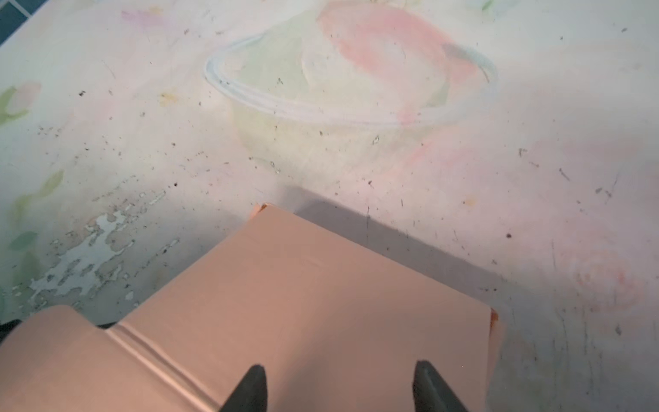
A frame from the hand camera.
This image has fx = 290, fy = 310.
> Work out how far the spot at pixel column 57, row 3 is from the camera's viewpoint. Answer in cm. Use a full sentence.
In this image, the depth of the spot at pixel column 57, row 3 is roughly 40.3 centimetres.
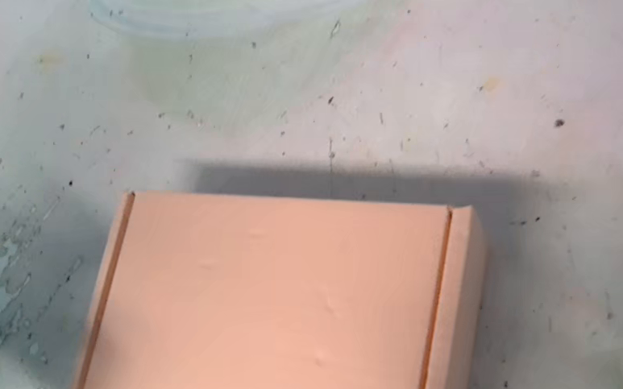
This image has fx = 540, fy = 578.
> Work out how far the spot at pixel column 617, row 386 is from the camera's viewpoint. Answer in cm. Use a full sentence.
In this image, the depth of the spot at pixel column 617, row 386 is roughly 16.8 centimetres.
